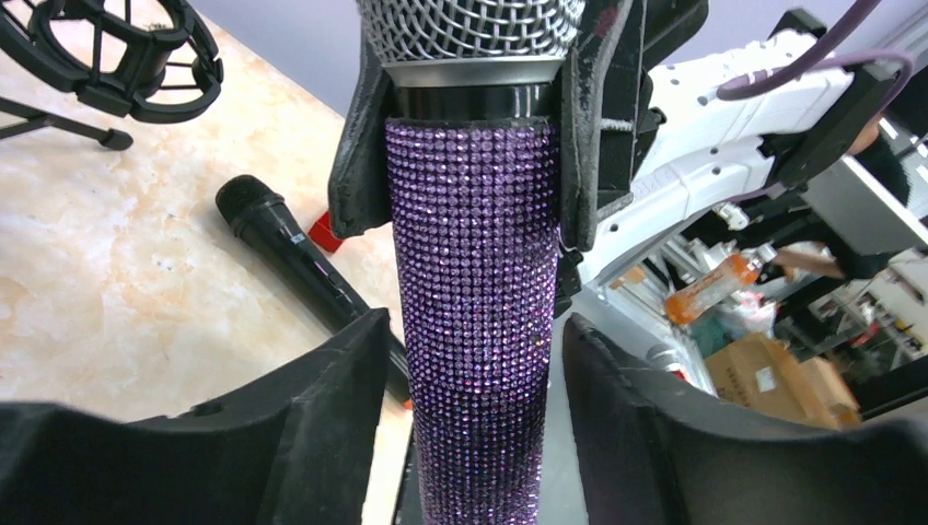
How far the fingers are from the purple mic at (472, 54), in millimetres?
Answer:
85 mm.
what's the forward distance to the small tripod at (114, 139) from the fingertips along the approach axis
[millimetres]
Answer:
228 mm.
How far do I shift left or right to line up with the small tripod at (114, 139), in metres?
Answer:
Left: 0.28 m.
